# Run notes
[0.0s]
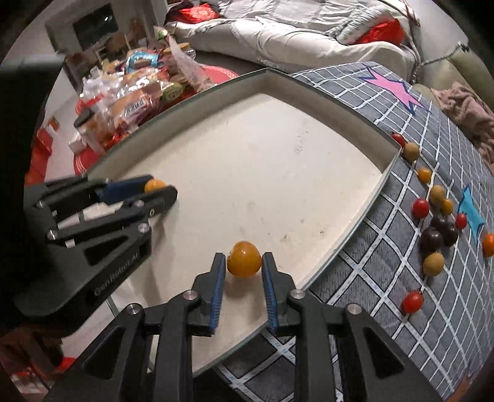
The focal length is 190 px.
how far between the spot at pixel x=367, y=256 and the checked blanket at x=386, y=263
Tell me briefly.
2.3cm or so.
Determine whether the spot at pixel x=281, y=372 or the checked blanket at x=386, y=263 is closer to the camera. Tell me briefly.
The nearer one is the spot at pixel x=281, y=372.
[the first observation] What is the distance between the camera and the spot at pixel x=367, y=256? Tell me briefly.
Its depth is about 13.3cm.
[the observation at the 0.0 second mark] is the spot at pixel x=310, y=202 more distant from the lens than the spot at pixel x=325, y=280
yes
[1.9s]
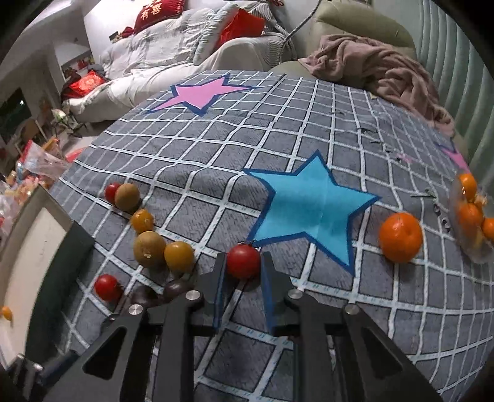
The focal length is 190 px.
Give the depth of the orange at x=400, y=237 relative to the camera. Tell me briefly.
Estimated at 10.0cm.
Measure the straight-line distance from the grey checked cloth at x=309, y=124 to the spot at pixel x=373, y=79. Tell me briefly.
Roughly 66.3cm.
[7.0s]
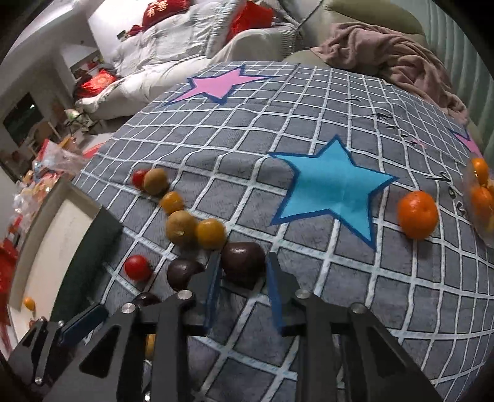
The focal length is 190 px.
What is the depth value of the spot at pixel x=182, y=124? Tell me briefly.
That's 25.6cm.
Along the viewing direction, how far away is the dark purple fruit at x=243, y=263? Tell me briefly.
I'd estimate 11.2cm.
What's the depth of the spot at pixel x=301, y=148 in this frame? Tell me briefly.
I'd estimate 18.5cm.
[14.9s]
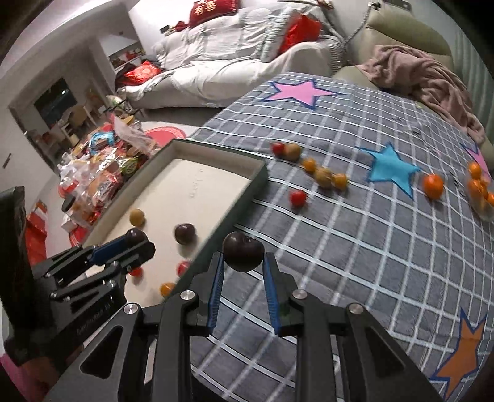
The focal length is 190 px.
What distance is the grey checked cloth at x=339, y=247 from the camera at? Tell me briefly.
Depth: 19.2cm.
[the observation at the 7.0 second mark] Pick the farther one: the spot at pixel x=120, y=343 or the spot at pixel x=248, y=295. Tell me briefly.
The spot at pixel x=248, y=295.
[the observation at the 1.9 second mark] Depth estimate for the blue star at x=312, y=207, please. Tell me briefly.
Looks like 14.6cm.
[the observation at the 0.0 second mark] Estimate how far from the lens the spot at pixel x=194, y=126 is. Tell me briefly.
About 20.8cm from the camera.
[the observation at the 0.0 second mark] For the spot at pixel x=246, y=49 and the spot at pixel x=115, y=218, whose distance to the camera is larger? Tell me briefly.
The spot at pixel x=246, y=49.
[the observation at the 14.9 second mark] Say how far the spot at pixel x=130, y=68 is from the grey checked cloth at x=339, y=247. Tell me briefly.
~295.1cm
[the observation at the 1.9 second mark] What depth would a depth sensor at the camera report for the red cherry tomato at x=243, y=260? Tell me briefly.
11.5cm from the camera.
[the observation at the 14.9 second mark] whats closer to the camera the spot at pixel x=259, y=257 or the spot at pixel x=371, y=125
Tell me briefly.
The closer one is the spot at pixel x=259, y=257.
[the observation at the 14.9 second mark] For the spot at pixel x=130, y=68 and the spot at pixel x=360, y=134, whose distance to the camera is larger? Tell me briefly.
The spot at pixel x=130, y=68, it's more distant.
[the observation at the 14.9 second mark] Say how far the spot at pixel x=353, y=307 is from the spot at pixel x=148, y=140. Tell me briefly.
They're about 80.7cm apart.
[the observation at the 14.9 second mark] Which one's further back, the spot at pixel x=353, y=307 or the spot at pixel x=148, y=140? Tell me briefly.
It would be the spot at pixel x=148, y=140.
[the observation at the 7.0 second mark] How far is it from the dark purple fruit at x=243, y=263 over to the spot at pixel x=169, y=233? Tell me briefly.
Somewhere around 6.2cm.
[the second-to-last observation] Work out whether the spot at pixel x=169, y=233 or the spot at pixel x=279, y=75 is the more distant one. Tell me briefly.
The spot at pixel x=279, y=75 is deeper.
